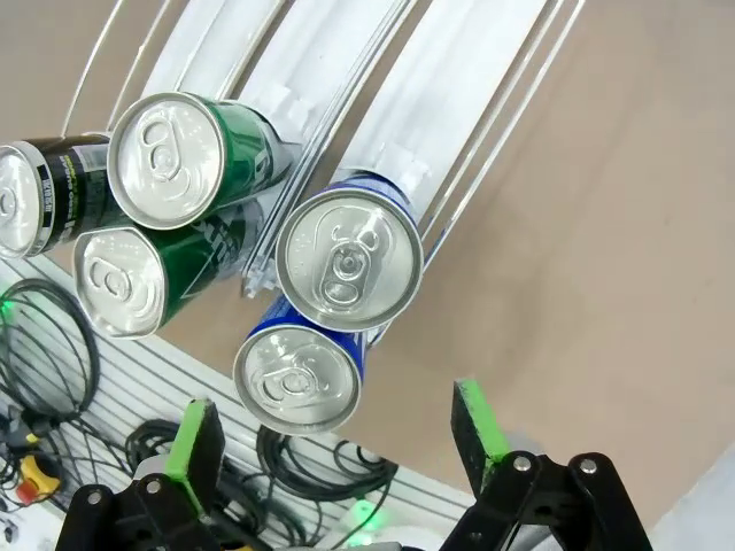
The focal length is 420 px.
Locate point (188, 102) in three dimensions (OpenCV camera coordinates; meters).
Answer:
(-0.063, -0.064, 0.128)

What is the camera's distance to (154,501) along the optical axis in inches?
3.27

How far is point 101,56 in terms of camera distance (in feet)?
0.80

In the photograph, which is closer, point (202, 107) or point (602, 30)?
point (202, 107)

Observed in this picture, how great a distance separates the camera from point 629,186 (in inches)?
10.26

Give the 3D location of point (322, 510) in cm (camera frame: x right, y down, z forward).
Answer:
(-6.8, 33.0, 55.2)

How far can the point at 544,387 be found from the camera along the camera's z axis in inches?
12.36

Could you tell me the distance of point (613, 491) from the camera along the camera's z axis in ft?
0.26

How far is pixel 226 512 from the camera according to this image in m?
0.54

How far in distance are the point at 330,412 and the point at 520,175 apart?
199 mm

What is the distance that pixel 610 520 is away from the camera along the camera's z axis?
6.9cm

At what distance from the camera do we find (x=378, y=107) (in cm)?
24.7

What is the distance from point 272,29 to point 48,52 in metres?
0.21

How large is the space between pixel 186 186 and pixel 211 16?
18.0 centimetres

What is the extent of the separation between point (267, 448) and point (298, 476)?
0.06 m

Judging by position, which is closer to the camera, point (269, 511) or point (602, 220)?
point (602, 220)

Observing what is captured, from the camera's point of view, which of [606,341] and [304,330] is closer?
[304,330]
